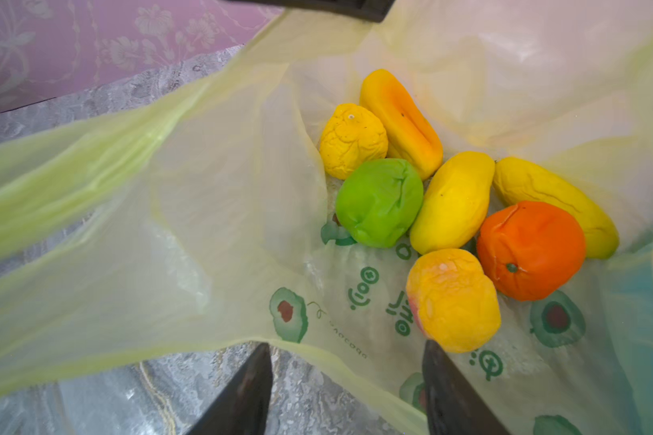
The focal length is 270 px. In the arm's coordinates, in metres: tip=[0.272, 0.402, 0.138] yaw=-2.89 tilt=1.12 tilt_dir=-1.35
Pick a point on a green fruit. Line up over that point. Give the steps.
Green fruit: at (379, 202)
Going straight down, the gripper lands at: (331, 389)
Gap right in the image ≈ 0.033 m
Gap up in the image ≈ 0.110 m
Image right, in the arm's axes = (cos(yaw), sin(yaw)) = (cos(-2.89), sin(-2.89)) = (-0.969, -0.249)
Image up, in the arm's axes = (-sin(yaw), cos(yaw)) = (0.249, -0.969)
Move = gap right * image right + gap up * image up = 0.033 * (-0.969, -0.249) + 0.110 * (0.249, -0.969) = (-0.005, -0.115) m
Target = tip + move = (0.272, 0.402) + (-0.005, -0.115) = (0.267, 0.287) m
Distance to move = sqrt((-0.005)^2 + (-0.115)^2) = 0.115 m
Lined up before the move (within 0.02 m)? 0.115 >= 0.02, so no
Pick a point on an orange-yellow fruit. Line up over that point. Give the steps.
Orange-yellow fruit: at (451, 291)
Going straight down, the gripper lands at: (331, 389)
Gap right in the image ≈ 0.076 m
Gap up in the image ≈ 0.047 m
Image right, in the arm's axes = (cos(yaw), sin(yaw)) = (cos(-2.89), sin(-2.89)) = (-0.969, -0.249)
Image up, in the arm's axes = (-sin(yaw), cos(yaw)) = (0.249, -0.969)
Move = gap right * image right + gap up * image up = 0.076 * (-0.969, -0.249) + 0.047 * (0.249, -0.969) = (-0.062, -0.064) m
Target = tip + move = (0.272, 0.402) + (-0.062, -0.064) = (0.210, 0.338) m
Distance to move = sqrt((-0.062)^2 + (-0.064)^2) = 0.089 m
Lined up before the move (within 0.02 m)? 0.089 >= 0.02, so no
